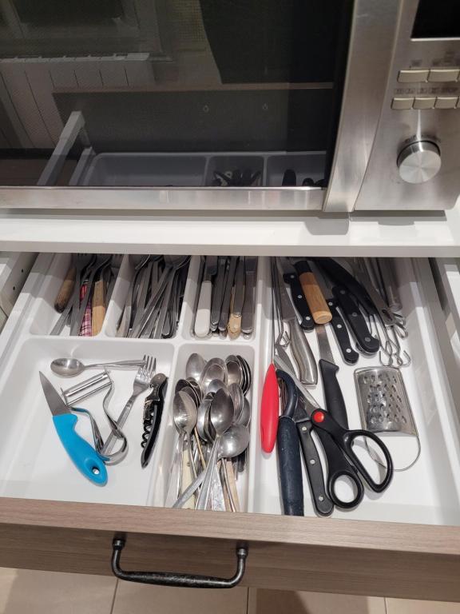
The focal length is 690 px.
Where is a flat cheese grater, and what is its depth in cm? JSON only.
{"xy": [385, 403], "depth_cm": 79.3}
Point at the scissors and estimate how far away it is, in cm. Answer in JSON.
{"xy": [334, 453], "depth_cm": 75.7}
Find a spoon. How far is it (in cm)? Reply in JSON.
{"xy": [220, 428], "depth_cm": 77.2}
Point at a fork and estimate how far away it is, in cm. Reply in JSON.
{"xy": [136, 391], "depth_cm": 83.4}
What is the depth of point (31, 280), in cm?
87.2
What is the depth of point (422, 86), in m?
0.588
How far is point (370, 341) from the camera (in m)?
0.838
